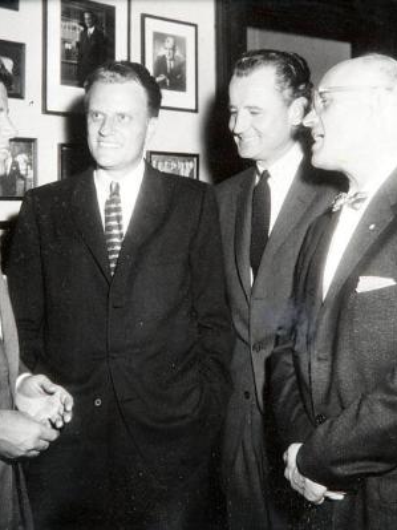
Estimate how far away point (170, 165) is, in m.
3.54
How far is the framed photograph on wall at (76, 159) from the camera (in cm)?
311.1
